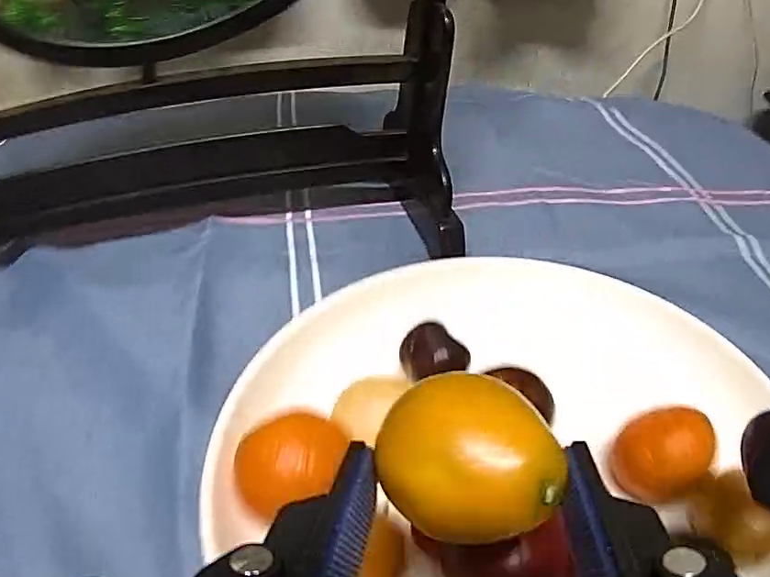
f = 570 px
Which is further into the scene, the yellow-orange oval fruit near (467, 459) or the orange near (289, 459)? orange
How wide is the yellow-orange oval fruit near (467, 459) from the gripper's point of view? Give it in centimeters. 4
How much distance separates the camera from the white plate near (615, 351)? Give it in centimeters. 28
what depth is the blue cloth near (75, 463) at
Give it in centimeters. 20
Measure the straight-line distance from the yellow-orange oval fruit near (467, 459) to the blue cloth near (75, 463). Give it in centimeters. 19
